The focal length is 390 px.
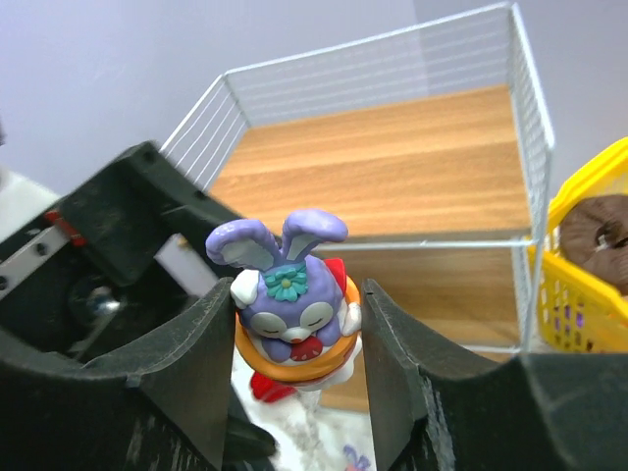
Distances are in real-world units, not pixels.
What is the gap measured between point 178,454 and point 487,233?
232mm

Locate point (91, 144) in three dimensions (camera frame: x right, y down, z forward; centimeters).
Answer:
(-32.9, -13.6, 55.8)

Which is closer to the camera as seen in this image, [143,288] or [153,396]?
[153,396]

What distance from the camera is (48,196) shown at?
0.595 feet

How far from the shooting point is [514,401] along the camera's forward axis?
3.8 cm

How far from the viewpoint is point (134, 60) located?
539 mm

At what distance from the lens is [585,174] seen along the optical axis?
472 mm

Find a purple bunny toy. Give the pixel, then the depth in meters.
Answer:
[292,294], 0.122 meters

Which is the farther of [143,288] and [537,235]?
[537,235]

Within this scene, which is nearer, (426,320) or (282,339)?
(282,339)

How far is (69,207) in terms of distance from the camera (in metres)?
0.171

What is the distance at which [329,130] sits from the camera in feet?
1.340

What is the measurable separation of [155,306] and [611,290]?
40.5cm

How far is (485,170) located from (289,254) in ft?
0.739

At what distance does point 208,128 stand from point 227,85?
0.066 meters

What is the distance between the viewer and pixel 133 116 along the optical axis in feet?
1.872

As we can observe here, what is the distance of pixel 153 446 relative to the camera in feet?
0.211

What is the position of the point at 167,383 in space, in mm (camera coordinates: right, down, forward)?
(-27, 26, 68)
